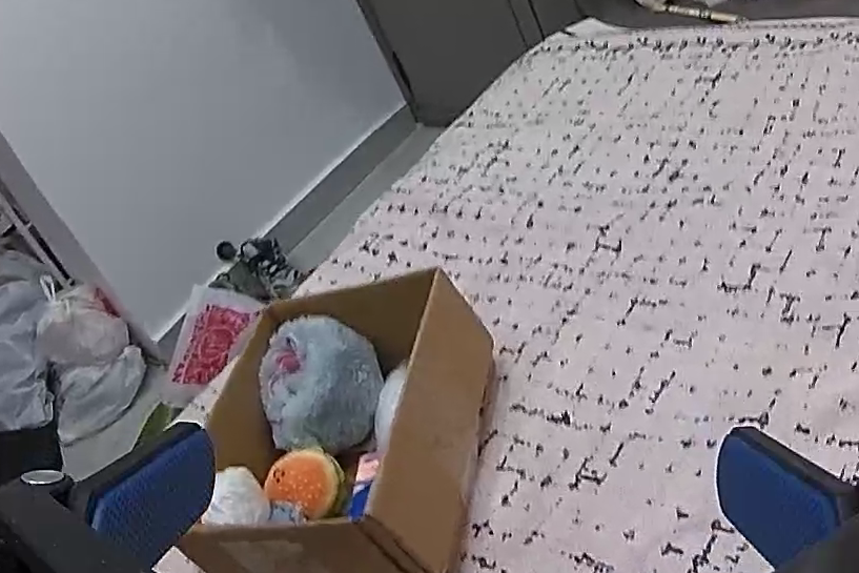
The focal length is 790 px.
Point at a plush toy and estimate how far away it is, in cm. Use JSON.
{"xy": [321, 381], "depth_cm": 50.7}
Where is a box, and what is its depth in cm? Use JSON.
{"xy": [402, 547], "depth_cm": 38.0}
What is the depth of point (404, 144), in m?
2.006
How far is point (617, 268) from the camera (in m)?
0.576
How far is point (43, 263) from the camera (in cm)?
160.7
